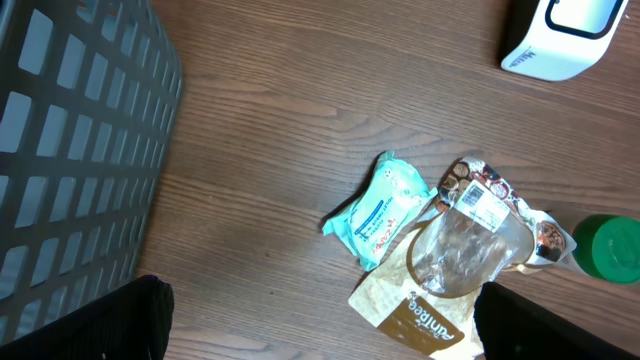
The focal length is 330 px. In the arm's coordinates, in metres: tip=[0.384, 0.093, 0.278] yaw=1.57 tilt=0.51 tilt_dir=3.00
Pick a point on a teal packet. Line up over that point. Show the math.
Teal packet: at (365, 225)
Where the gripper would land: (301, 221)
Error right in the image ~ 0.069 m
Error up in the image ~ -0.002 m
Image right, in the arm's axes = (cos(yaw), sin(yaw)) = (cos(1.57), sin(1.57)) = (0.001, 1.000)
Image up, in the arm's axes = (-sin(yaw), cos(yaw)) = (-1.000, 0.001)
Move = error right * image right + error up * image up = 0.069 * (0.001, 1.000) + (-0.002) * (-1.000, 0.001) = (0.002, 0.069) m
Goal = tip + move = (0.384, 0.093) + (0.002, 0.069) = (0.386, 0.162) m
Distance to move = sqrt(0.002**2 + 0.069**2) = 0.069 m
Lined up already (within 0.02 m)? 0.069 >= 0.02, so no
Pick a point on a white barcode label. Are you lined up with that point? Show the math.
White barcode label: at (478, 204)
Where the gripper would land: (301, 221)
Error right in the image ~ 0.195 m
Error up in the image ~ 0.022 m
Image right, in the arm's axes = (cos(yaw), sin(yaw)) = (cos(1.57), sin(1.57)) = (0.001, 1.000)
Image up, in the arm's axes = (-sin(yaw), cos(yaw)) = (-1.000, 0.001)
Move = error right * image right + error up * image up = 0.195 * (0.001, 1.000) + 0.022 * (-1.000, 0.001) = (-0.022, 0.195) m
Goal = tip + move = (0.384, 0.093) + (-0.022, 0.195) = (0.362, 0.288) m
Distance to move = sqrt((-0.022)**2 + 0.195**2) = 0.196 m
Lined up (within 0.02 m)? 0.196 >= 0.02, so no
